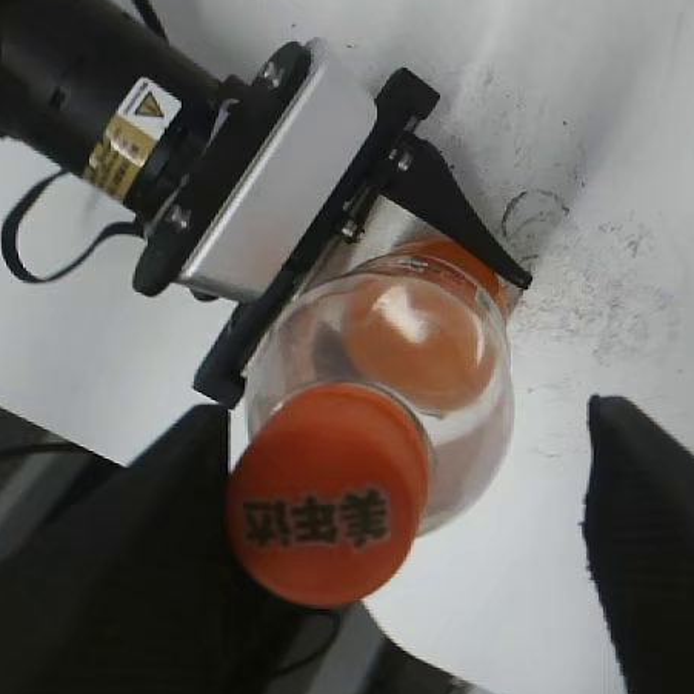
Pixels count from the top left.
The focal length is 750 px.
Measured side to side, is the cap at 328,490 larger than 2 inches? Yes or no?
No

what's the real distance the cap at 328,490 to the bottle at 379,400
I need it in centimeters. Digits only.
1.6

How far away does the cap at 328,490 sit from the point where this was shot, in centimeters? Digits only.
10.6

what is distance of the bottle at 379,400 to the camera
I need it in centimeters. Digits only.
11.6

